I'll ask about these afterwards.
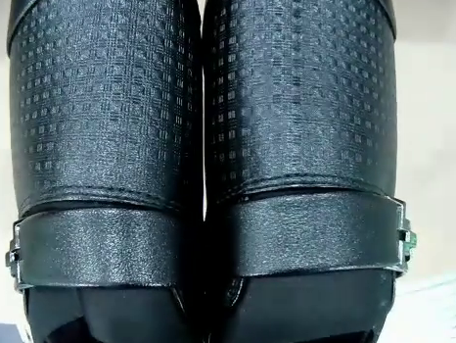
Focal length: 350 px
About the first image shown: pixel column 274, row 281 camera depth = 9.3 centimeters
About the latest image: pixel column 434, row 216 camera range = 34.3 centimeters
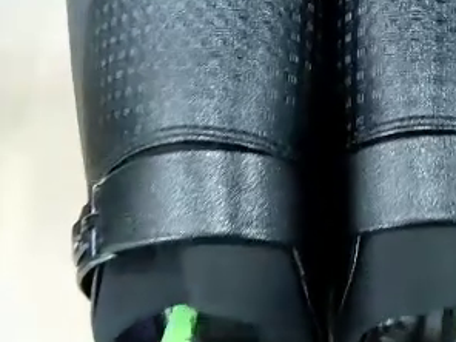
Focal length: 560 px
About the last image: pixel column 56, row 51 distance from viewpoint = 32.9 centimeters
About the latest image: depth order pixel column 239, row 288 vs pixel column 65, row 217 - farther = Pixel column 65, row 217
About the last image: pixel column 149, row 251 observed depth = 13.0 centimeters
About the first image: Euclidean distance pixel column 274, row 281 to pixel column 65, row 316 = 6.1 centimeters
